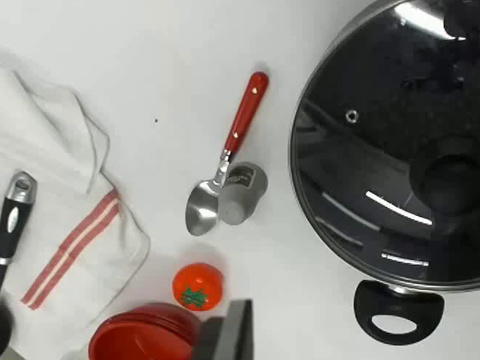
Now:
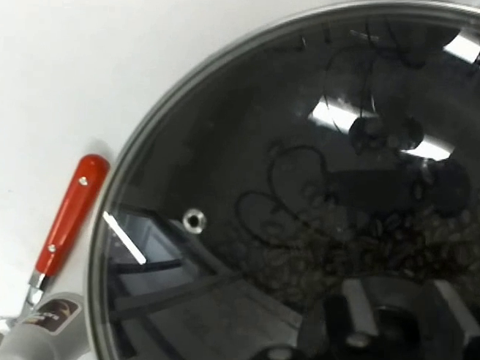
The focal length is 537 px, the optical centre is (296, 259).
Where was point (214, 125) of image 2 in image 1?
[350, 59]
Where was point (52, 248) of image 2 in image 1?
[235, 134]
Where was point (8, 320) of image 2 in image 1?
[208, 182]
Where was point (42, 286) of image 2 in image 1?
[229, 159]
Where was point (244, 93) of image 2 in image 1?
[368, 37]
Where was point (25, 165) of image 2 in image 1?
[213, 82]
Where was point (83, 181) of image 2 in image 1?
[254, 90]
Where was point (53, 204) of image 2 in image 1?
[232, 106]
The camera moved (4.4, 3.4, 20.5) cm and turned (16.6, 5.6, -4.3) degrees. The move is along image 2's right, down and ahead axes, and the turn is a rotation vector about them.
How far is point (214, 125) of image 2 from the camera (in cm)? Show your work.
In image 1: (350, 59)
Lens distortion: small
Corrected for the turn = (350, 59) rotated by (-16.6, -5.6, 4.3) degrees = (304, 226)
Disparity in y = 226 − 125 = 101 px
Pixels from centre = 226 − 259 = -33 px
Depth = (focal length × move down − pixels from centre × move ahead) / disparity = (537 × 3.4 − (-33) × 20.5) / 101 = (1825.8 − (-676.5)) / 101 = 2502.3 / 101 = 24.8 cm
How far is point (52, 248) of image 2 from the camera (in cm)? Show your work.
In image 1: (235, 134)
Lens distortion: small
Corrected for the turn = (235, 134) rotated by (-16.6, -5.6, 4.3) degrees = (187, 285)
Disparity in x = 187 − 52 = 135 px
Pixels from centre = 187 − 296 = -109 px
Depth = (focal length × move right − pixels from centre × move ahead) / disparity = (537 × 4.4 − (-109) × 20.5) / 135 = (2362.8 − (-2234.5)) / 135 = 4597.3 / 135 = 34.1 cm
